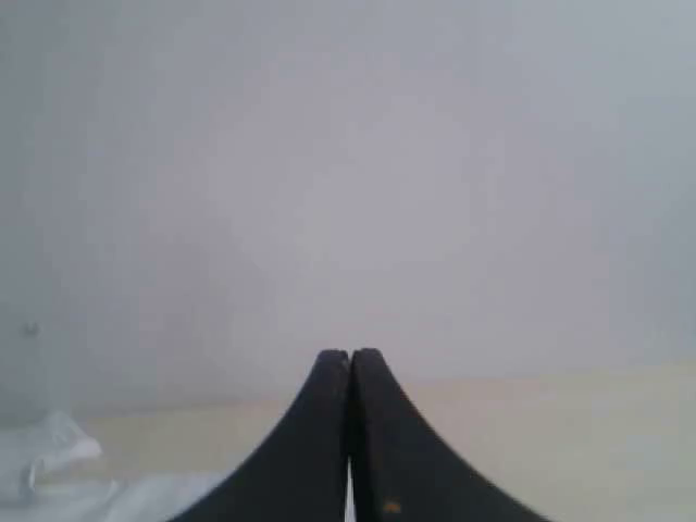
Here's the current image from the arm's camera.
> Compared to the spot at pixel [278, 72], how much farther from the lens is the spot at pixel [19, 287]? Report lengths in cm.
Along the optical axis, the spot at pixel [19, 287] is offset behind the spot at pixel [278, 72] by 9.6 centimetres.
> What's the camera depth reading for the spot at pixel [226, 74]? Report lengths in cm.
The distance between the lens and the spot at pixel [226, 74] is 62.4 centimetres.
> Less than 40 centimetres between the lens and the spot at pixel [544, 370]?
No
> What's the straight distance from the spot at pixel [19, 287] over to the spot at pixel [371, 323]? Report lengths in cm.
The estimated distance from the spot at pixel [371, 323] to the spot at pixel [19, 287] is 45.4 centimetres.
> How far away does the spot at pixel [519, 183] sit from the point where this was shot? Report lengths in cm.
The spot at pixel [519, 183] lies at roughly 61.8 centimetres from the camera.
> Judge whether the spot at pixel [272, 150] lies more than 37 centimetres away from the camera.
Yes
> Estimate how far from the lens the spot at pixel [371, 323] is. Report lengths in cm.
Looking through the camera, the spot at pixel [371, 323] is about 67.8 centimetres away.
